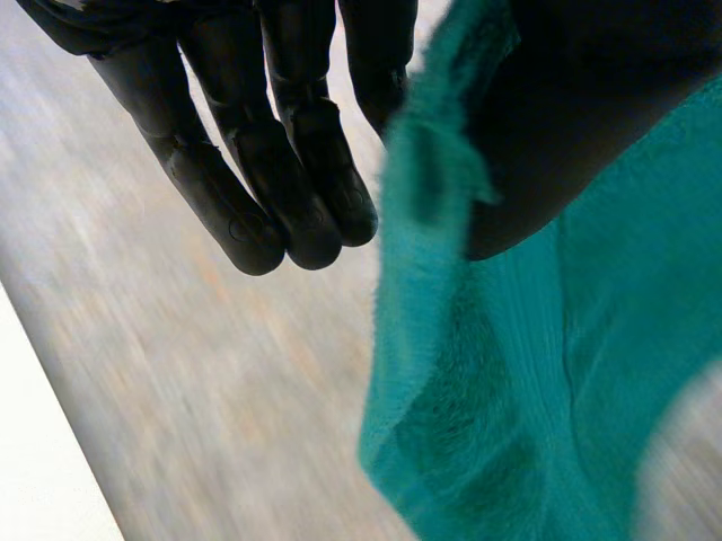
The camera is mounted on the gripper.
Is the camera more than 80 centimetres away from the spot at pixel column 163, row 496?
No.
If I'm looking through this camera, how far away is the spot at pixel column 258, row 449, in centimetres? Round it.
Looks like 50 centimetres.
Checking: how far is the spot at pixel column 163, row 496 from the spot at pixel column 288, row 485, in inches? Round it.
Somewhere around 6 inches.
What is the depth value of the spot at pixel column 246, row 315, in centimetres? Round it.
Somewhere near 52 centimetres.
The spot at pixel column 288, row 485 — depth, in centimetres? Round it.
Maybe 49 centimetres.
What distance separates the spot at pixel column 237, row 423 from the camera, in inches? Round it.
Somewhere near 20 inches.
